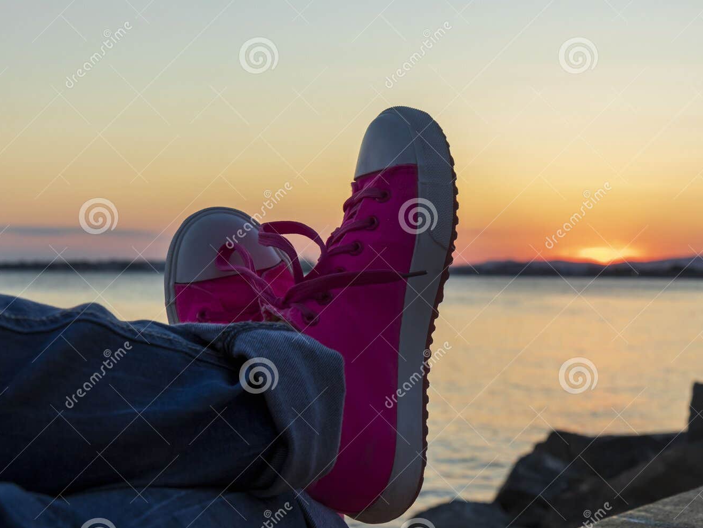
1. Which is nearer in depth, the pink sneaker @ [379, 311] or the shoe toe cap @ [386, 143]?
the pink sneaker
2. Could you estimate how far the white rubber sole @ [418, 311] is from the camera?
0.731 m
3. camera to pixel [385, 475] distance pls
0.652 m
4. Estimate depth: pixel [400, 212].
0.783 m
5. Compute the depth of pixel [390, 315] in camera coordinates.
0.714 m
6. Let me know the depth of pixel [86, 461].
0.494 m
